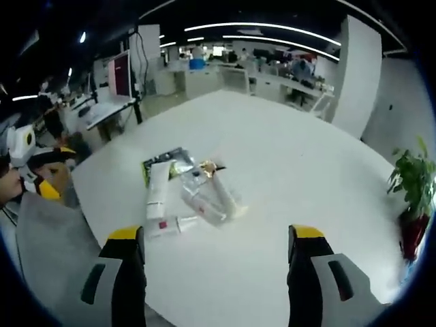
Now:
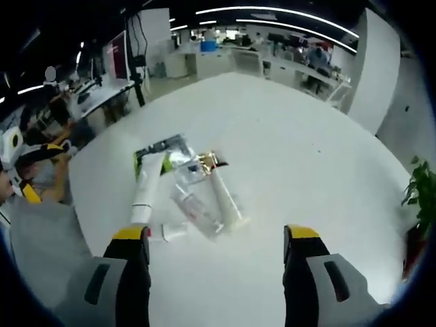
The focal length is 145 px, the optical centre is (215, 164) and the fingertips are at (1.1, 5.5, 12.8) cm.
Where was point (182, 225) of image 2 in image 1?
[192, 218]
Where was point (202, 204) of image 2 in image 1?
[208, 201]
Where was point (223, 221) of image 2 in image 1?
[225, 213]
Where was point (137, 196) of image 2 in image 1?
[150, 197]
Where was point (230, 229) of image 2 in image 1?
[233, 219]
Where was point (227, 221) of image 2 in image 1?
[230, 212]
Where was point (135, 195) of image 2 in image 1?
[148, 196]
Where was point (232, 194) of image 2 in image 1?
[232, 190]
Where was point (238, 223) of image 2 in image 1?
[239, 214]
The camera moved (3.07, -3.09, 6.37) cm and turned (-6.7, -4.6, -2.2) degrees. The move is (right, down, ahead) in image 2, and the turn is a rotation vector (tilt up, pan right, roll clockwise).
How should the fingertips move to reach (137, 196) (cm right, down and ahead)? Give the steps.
Match in image 1: (150, 197)
Lens distortion: too large to triangulate
Depth by eye: about 25.0 cm
Right of the camera: about -15.2 cm
Down from the camera: about 6.3 cm
Offset = (right, down, depth) - fingertips = (-15.2, 6.3, 25.0) - (1.1, 5.5, 12.8) = (-16.3, 0.8, 12.2) cm
Between the fingers? no
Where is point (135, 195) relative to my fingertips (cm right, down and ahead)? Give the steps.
Match in image 1: (148, 196)
Lens distortion: too large to triangulate
Depth by eye: about 25.6 cm
Right of the camera: about -16.0 cm
Down from the camera: about 6.2 cm
Offset = (right, down, depth) - fingertips = (-16.0, 6.2, 25.6) - (1.1, 5.5, 12.8) = (-17.1, 0.7, 12.8) cm
Between the fingers? no
